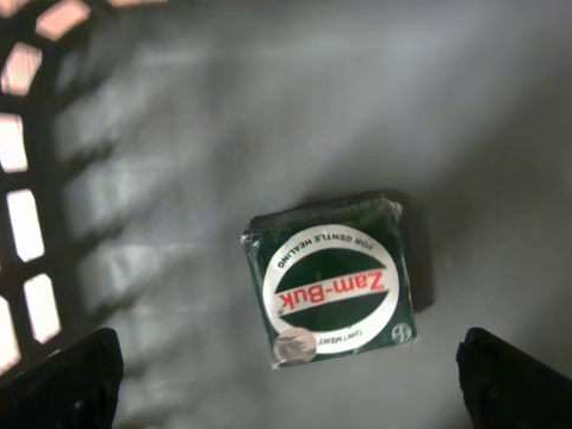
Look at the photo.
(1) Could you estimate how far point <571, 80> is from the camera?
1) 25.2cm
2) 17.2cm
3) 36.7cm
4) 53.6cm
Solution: 2) 17.2cm
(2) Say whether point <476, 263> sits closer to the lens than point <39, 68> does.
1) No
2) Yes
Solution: 1) No
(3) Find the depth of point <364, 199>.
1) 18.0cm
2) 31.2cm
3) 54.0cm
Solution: 1) 18.0cm
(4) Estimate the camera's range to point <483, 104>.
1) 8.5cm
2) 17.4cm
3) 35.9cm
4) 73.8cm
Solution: 2) 17.4cm
